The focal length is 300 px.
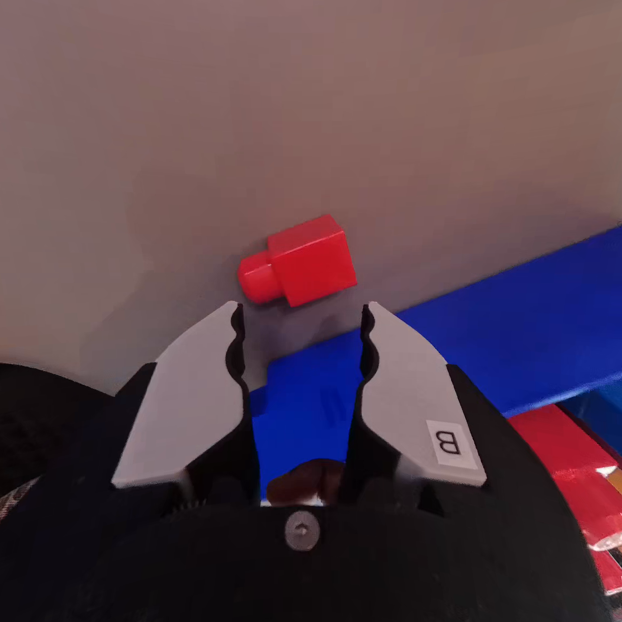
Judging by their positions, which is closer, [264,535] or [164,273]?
[264,535]

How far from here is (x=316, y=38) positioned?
13.2 centimetres

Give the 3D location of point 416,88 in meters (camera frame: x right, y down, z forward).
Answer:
(0.049, -0.104, 0.147)

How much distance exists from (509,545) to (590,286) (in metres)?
0.171

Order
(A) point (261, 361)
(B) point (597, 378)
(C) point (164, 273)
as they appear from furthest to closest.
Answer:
(A) point (261, 361) > (C) point (164, 273) > (B) point (597, 378)

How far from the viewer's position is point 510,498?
0.190ft

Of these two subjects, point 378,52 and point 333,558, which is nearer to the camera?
point 333,558

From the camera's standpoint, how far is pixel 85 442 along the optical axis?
0.066m

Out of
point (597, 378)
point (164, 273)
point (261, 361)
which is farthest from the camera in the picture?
point (261, 361)

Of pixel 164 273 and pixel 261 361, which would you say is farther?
pixel 261 361

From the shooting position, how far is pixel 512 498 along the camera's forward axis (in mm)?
58

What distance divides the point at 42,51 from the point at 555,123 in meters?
0.238

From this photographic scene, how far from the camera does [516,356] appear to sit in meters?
0.142

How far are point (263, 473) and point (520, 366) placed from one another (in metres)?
0.128

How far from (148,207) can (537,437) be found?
220 mm

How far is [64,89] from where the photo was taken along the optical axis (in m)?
0.125

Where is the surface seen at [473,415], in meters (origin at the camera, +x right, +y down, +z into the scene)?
(0.041, 0.027, 0.075)

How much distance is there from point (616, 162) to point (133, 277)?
0.947 feet

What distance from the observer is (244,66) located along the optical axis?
132 millimetres

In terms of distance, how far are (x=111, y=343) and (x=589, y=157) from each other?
0.307 meters

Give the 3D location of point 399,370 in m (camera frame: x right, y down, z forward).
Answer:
(0.026, 0.018, 0.089)

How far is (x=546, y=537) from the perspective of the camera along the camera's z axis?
0.052 m

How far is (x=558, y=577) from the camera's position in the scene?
47 mm
